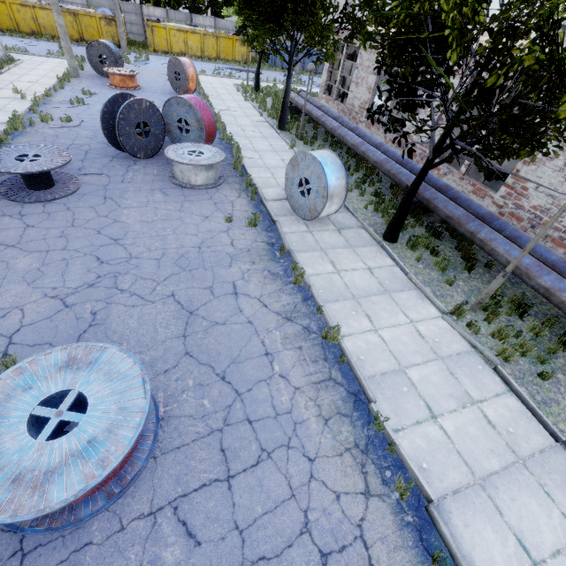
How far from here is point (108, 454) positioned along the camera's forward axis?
3.26 meters

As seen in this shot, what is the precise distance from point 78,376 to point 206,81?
91.6ft

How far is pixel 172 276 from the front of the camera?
22.1ft

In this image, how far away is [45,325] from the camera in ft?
17.5

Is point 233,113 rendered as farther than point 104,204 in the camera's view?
Yes

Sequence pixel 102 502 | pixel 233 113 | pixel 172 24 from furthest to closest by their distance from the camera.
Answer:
pixel 172 24, pixel 233 113, pixel 102 502

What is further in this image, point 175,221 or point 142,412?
point 175,221

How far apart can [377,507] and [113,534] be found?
3430mm

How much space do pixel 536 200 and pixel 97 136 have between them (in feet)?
56.3

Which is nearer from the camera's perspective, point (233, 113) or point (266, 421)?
point (266, 421)

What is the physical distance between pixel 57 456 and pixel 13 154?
30.3 ft

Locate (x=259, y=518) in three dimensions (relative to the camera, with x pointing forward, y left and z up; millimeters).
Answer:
(3725, 308, -3102)

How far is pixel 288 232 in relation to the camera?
8875mm

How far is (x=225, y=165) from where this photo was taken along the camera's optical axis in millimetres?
11914

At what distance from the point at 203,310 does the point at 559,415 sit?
736cm

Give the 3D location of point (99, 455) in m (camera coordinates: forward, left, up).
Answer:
(3.26, 2.11, -1.98)

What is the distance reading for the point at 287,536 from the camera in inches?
143

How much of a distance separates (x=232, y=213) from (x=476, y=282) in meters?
7.72

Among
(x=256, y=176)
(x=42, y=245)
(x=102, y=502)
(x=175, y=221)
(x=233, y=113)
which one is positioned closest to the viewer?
(x=102, y=502)

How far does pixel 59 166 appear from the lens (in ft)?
26.5

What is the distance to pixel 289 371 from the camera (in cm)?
534

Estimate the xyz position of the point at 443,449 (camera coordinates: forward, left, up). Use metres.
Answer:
(4.70, -2.67, -2.77)

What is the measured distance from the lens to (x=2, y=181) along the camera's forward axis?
8547 mm
